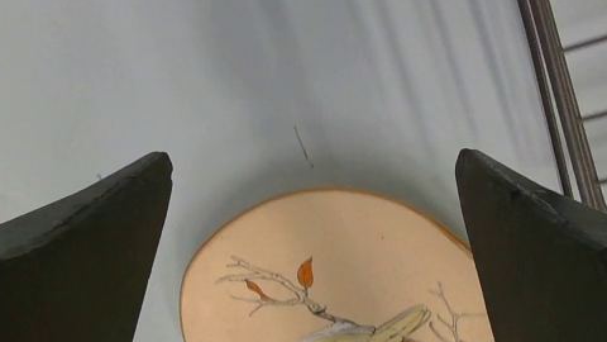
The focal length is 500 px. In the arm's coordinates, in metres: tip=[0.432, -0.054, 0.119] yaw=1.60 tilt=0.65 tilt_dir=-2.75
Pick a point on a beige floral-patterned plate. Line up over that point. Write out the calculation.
Beige floral-patterned plate: pixel (331, 295)
Spot straight below the gripper: (368, 81)
Offset right in the picture ≈ -0.018 m
Offset up in the picture ≈ -0.128 m
Picture right, in the arm's axes = (cos(yaw), sin(yaw)) = (cos(1.60), sin(1.60)) = (-0.029, 1.000)
Picture up, in the arm's axes = (-sin(yaw), cos(yaw)) = (-1.000, -0.029)
Move = offset right · picture right + offset up · picture up = -0.018 · (-0.029, 1.000) + (-0.128) · (-1.000, -0.029) = (0.129, -0.014) m
Target = tip + move = (0.432, -0.054) + (0.129, -0.014) = (0.561, -0.068) m
Distance to move = √(0.129² + (-0.014)²) = 0.130 m
Lined up before the move (within 0.02 m)? 0.130 ≥ 0.02, so no
